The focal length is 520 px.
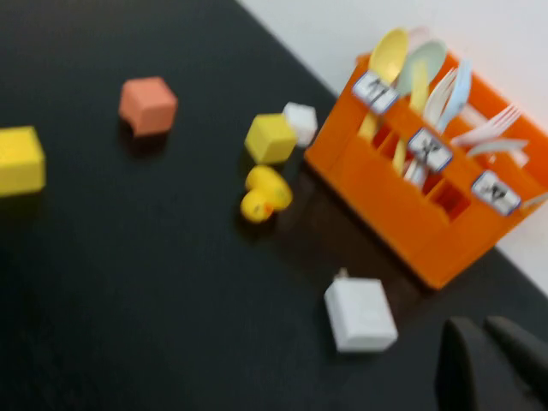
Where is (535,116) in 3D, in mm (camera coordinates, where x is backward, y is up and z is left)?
(-525, 100, -263)

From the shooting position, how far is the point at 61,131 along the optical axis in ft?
1.49

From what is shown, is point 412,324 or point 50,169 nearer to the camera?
point 50,169

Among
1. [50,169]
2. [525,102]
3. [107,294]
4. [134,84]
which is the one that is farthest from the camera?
[525,102]

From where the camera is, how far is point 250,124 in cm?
56.0

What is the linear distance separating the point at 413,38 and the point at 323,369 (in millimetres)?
322

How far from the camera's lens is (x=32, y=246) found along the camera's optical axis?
1.257ft

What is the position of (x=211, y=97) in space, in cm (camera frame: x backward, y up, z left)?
(-55.9, 12.9, 6.6)

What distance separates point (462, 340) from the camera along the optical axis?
0.10 m

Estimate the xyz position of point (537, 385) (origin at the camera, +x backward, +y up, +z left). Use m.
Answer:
(-0.090, -0.029, -0.046)

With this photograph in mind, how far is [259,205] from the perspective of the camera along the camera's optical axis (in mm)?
467

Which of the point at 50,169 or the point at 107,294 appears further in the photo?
the point at 50,169

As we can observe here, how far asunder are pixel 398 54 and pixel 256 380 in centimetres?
32.2

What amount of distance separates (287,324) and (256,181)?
0.13 metres

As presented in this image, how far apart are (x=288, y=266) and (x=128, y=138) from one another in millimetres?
188

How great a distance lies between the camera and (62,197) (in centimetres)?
41.7

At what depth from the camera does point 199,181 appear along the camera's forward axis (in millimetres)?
484

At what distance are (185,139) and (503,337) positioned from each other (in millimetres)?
436

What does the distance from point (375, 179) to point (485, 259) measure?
0.18 metres

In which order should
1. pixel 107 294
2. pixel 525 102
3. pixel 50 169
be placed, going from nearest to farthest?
pixel 107 294
pixel 50 169
pixel 525 102

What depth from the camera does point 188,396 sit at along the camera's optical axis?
364 millimetres

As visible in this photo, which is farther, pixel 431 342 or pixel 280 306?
pixel 431 342

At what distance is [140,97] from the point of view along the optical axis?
46.6 cm
